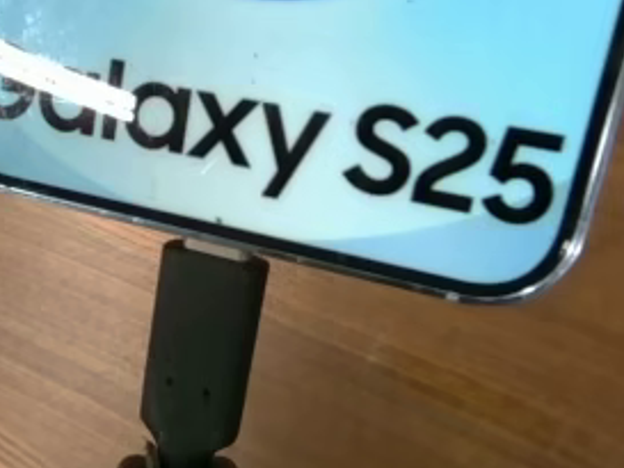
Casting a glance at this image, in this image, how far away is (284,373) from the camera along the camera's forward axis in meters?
0.37

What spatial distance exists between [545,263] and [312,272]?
0.32m

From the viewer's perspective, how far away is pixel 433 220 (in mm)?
75

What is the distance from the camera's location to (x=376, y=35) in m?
0.07

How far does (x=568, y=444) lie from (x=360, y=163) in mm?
308

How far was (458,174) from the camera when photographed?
0.07 meters

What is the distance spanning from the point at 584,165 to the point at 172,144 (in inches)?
1.54

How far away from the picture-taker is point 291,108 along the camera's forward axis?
0.07 metres

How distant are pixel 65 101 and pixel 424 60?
0.121 ft

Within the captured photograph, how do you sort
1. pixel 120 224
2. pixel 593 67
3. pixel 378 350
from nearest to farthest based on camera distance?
pixel 593 67 < pixel 378 350 < pixel 120 224

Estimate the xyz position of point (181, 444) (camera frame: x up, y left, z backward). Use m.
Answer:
(-0.025, 0.016, -0.088)

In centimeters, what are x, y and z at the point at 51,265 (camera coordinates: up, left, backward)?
(-1.9, 15.2, -41.5)

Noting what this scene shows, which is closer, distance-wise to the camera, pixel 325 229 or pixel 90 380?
pixel 325 229

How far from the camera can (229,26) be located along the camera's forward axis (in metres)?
0.07

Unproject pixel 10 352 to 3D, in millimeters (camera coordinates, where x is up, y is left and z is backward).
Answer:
(-67, 170, -397)

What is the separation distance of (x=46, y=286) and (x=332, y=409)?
176mm

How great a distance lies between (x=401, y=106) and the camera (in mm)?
73

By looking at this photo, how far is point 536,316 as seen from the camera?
0.37 m

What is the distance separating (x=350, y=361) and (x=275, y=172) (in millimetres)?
305

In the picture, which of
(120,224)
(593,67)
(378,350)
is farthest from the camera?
(120,224)

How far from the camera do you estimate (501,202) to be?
2.92 inches

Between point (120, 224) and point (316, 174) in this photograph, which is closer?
point (316, 174)

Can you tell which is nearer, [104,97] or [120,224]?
[104,97]
